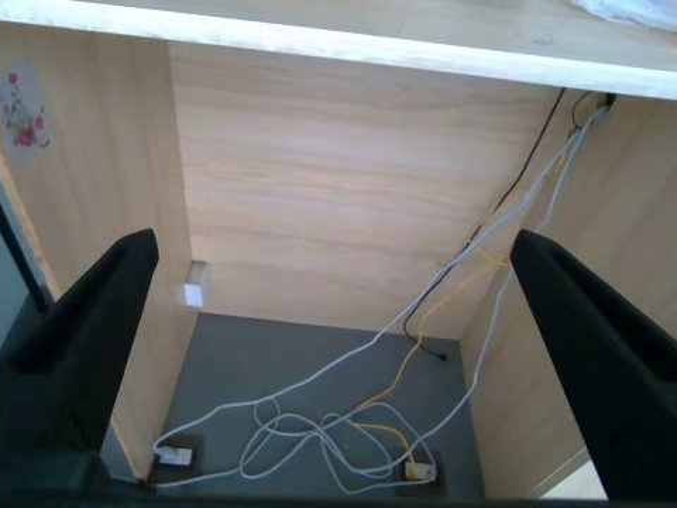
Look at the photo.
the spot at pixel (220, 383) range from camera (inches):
48.1
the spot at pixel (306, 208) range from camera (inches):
42.8
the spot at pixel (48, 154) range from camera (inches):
19.0
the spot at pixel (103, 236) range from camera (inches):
25.2
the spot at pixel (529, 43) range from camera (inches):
13.6
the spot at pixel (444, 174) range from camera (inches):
40.4
